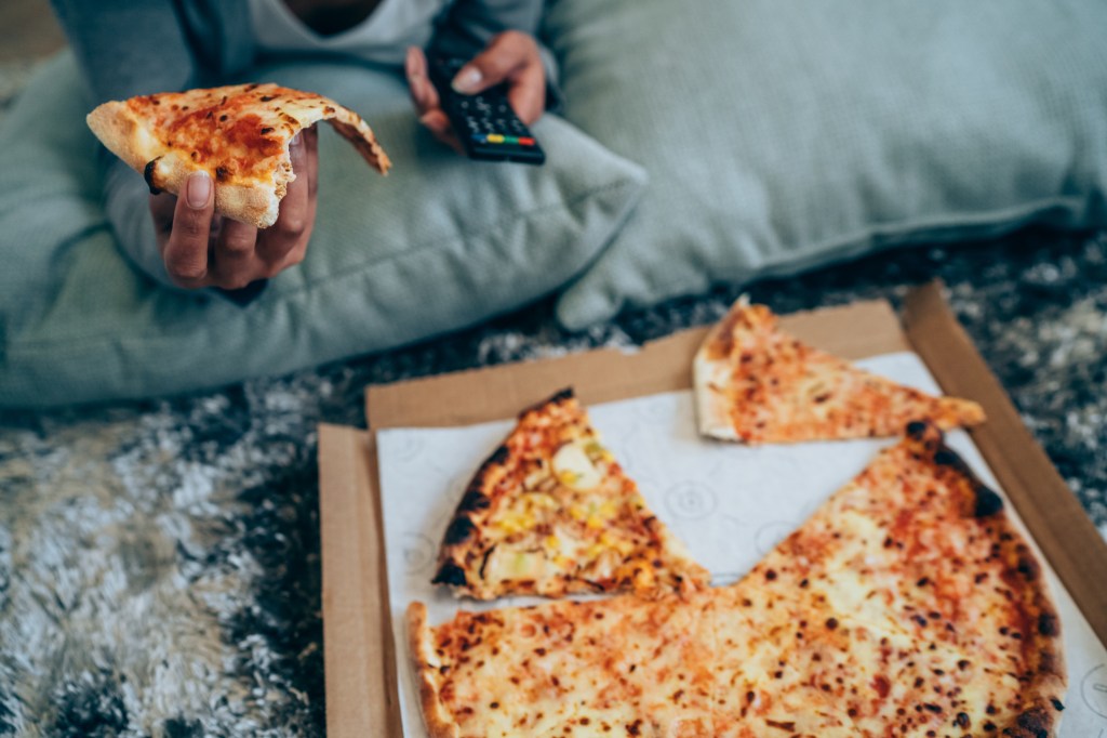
- Depth reading at the large pizza portion near 785,631 (millimeters)?
- Somewhere near 713 mm.
- For the log: distance between the black remote control near 484,119 and the large pizza portion near 785,631 (millimeters)?
- Approximately 403 mm.
- Find the distance between the black remote control and the camera. [millimeters]
- It's roughly 814 mm from the lens.
- Okay, the point at 855,585 versus the point at 816,148: which one's closer to the camera?
- The point at 855,585 sits closer.
- What's the depth to the point at 248,490 (millimeters)?
- Close to 819 mm.
- Could you estimate how far the point at 661,185 is from the camera (millimeters)?
- I'd say 890 mm.
